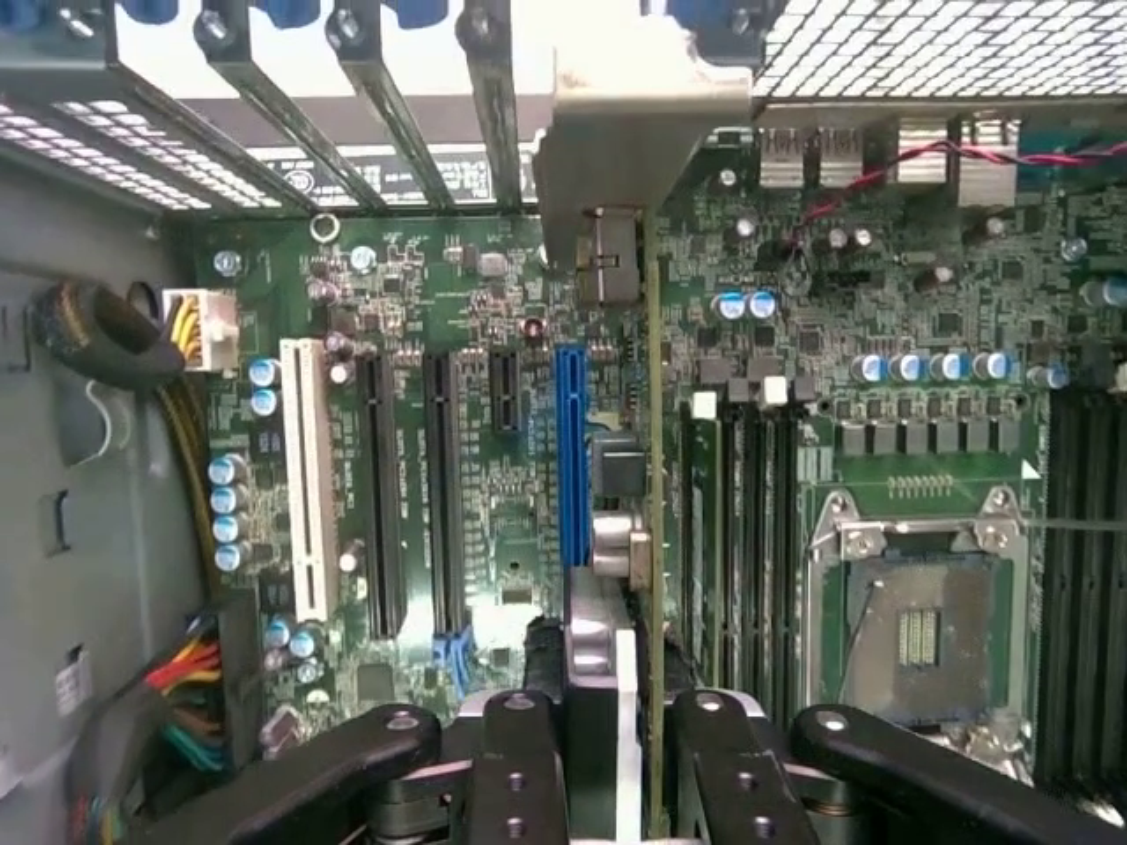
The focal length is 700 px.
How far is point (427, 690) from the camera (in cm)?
22.8
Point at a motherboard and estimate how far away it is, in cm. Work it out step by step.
Pixel: (432, 435)
Edge pixels: (213, 456), (1047, 436)
Size in the image = sqrt((1047 - 213)^2 + (456 - 436)^2) = 834 px
Actual size ≈ 27.3 cm
Distance = focal length * actual size / size in the image = 700 * 27.3 / 834 = 22.9 cm
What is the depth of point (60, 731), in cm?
16.0
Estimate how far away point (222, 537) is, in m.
0.212
